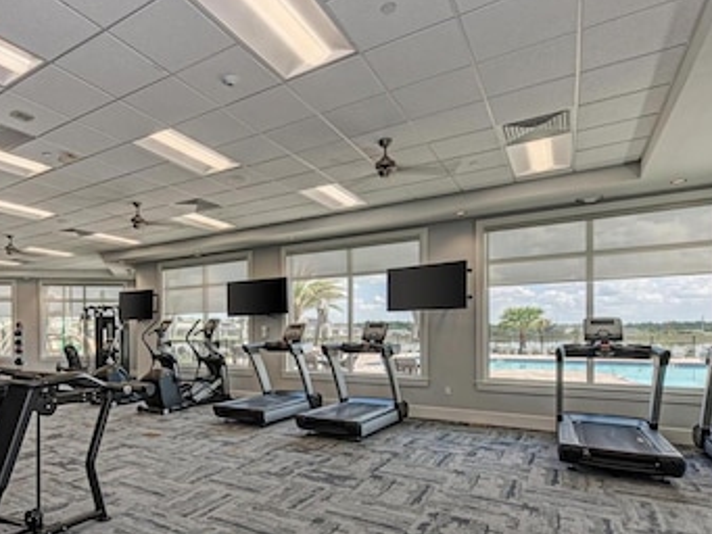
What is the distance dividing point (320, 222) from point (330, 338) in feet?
6.82

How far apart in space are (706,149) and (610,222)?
1826 millimetres

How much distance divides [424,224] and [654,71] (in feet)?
13.4

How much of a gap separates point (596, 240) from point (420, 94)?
4.12 metres

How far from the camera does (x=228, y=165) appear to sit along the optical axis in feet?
18.5

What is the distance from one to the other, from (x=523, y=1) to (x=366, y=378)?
238 inches

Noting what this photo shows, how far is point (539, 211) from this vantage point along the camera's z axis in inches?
304

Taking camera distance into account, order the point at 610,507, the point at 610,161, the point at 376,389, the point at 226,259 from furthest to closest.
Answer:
1. the point at 226,259
2. the point at 376,389
3. the point at 610,161
4. the point at 610,507

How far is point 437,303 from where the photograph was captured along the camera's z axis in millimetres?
7660

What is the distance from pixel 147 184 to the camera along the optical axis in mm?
5967

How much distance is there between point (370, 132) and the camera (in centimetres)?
506

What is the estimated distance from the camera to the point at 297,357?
7.19 meters

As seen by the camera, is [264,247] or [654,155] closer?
[654,155]

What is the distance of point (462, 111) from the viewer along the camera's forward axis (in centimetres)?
482

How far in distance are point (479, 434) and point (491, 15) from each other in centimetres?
482

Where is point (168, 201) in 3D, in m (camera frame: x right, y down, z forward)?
(-2.75, -0.94, 6.76)

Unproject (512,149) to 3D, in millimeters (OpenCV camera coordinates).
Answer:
(1487, -1174, 5918)

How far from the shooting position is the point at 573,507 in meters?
3.95

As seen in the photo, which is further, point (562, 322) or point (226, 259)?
point (226, 259)

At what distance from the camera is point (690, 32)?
387 centimetres

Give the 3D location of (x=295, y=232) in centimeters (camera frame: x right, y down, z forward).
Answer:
(-118, -56, 869)

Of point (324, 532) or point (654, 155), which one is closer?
point (324, 532)

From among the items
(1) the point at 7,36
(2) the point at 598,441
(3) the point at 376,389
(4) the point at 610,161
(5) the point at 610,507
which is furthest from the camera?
(3) the point at 376,389
